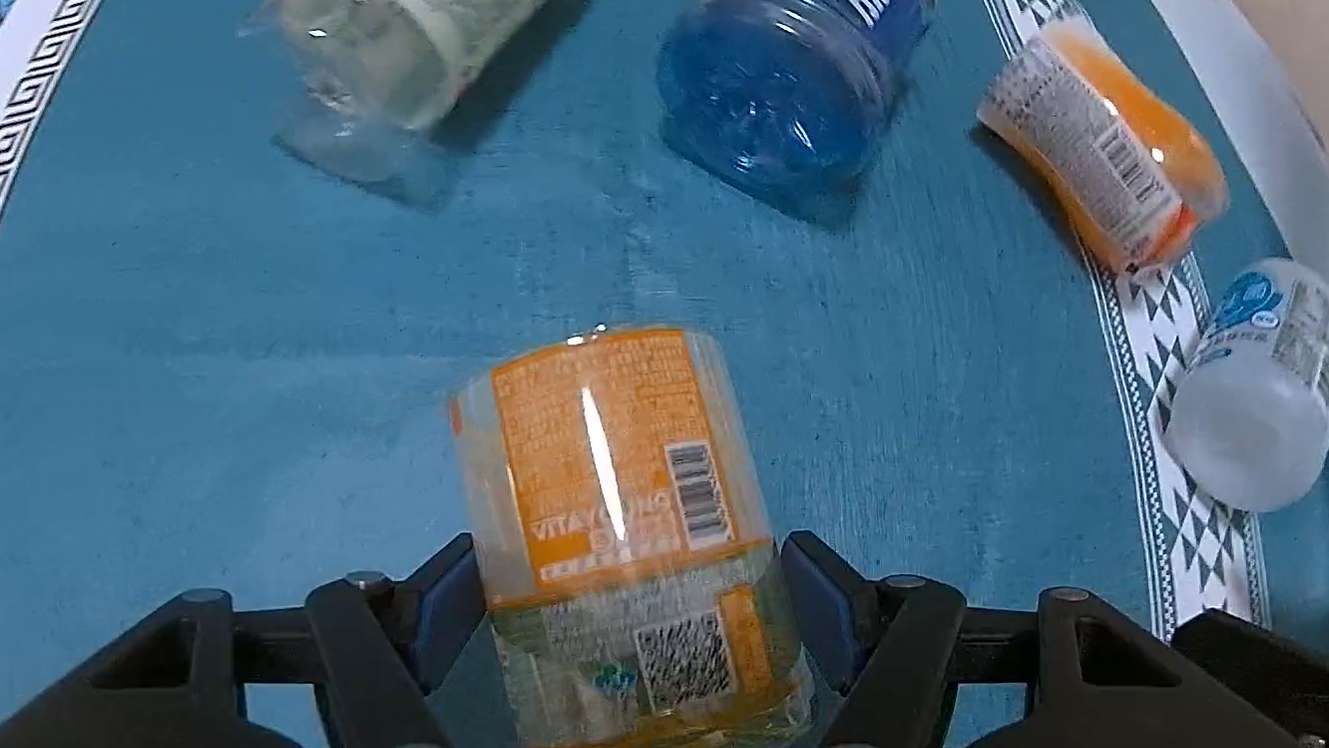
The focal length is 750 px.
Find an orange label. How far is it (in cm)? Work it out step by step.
Location: (604, 418)
Endpoints: (585, 339), (638, 573)
Size in the image = √((638 - 585)² + (573 - 339)²) = 240 px
Actual size ≈ 3.9 cm
Distance from the camera = focal length · actual size / size in the image = 750 · 3.9 / 240 = 12.2 cm
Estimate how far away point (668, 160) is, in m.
0.222
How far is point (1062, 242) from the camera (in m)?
0.233
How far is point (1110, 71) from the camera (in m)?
0.195
